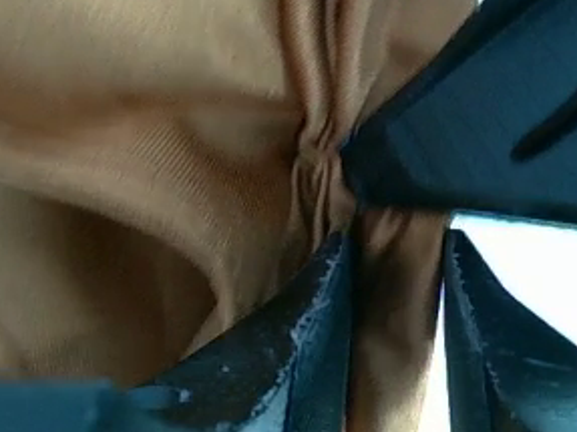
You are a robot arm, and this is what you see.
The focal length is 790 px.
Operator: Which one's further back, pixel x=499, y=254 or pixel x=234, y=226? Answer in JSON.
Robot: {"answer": "pixel x=499, y=254"}
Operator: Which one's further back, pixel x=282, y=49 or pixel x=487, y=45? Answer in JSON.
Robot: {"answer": "pixel x=282, y=49"}
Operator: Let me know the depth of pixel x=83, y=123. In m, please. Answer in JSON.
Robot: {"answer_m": 0.140}
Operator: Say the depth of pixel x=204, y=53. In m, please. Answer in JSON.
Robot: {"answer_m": 0.146}
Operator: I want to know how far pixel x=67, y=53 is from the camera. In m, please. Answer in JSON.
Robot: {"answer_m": 0.137}
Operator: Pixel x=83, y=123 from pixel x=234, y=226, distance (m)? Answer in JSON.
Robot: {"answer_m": 0.031}
